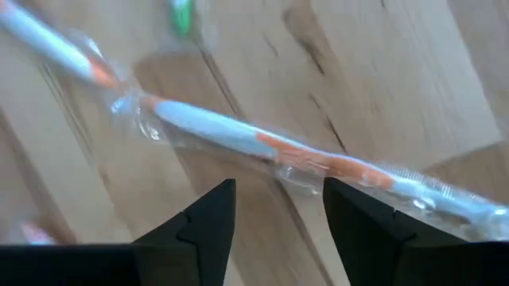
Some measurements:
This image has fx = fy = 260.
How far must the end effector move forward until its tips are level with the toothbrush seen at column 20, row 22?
Approx. 1.9 inches.
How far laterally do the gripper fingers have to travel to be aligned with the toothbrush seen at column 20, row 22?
Approximately 5.3 inches left.
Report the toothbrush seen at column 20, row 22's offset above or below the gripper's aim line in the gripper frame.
You'd move 2.7 inches up.
